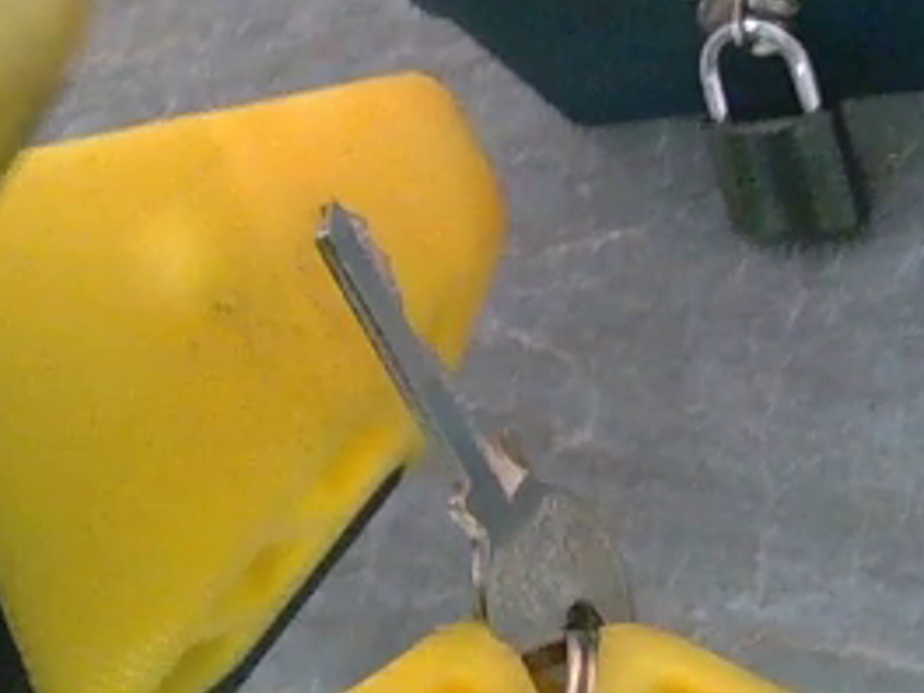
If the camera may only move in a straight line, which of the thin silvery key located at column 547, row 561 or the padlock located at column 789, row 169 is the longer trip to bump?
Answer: the padlock
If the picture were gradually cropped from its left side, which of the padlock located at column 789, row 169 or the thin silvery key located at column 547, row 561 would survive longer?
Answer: the padlock
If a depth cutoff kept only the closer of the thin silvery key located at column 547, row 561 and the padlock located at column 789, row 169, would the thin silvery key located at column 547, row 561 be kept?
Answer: yes
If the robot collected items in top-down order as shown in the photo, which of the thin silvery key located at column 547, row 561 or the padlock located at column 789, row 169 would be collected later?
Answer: the thin silvery key
